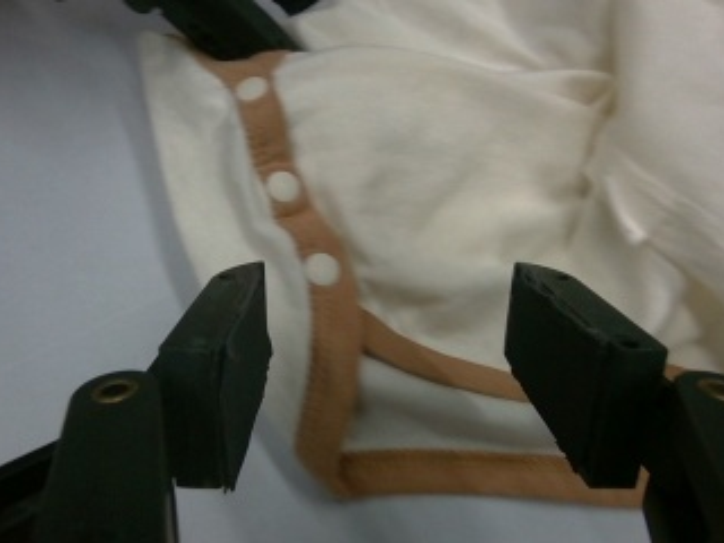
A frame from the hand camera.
How far away from the viewer does the snap strip @ (286, 186) sit (centimetres)? Leave out the unit. 12.8
Camera-to-pixel (268, 451) range (centimetres)? Leave out the unit. 12.2
Can you tell me which is farther away, pixel (152, 261) or pixel (19, 410)? pixel (152, 261)
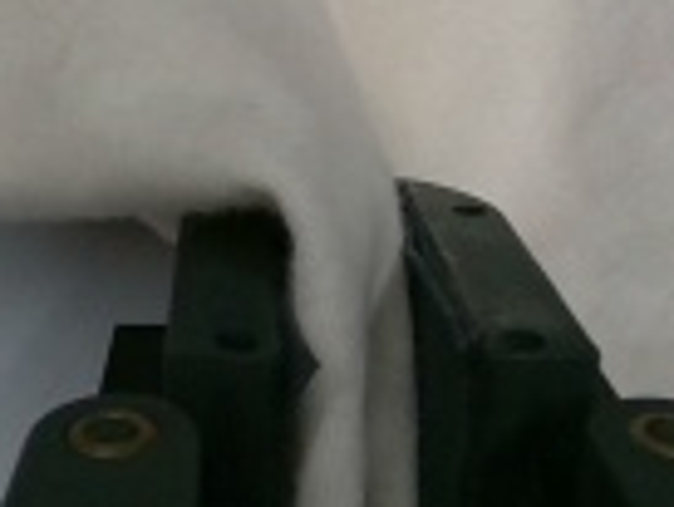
How far away from the viewer does pixel (71, 263) sit (centimetres)? Leave out the unit. 10.8
Camera-to-pixel (661, 31) range (centimetres)? Leave out the unit. 13.0
Can you tell me which is farther away, pixel (415, 238) or pixel (632, 105)? pixel (632, 105)
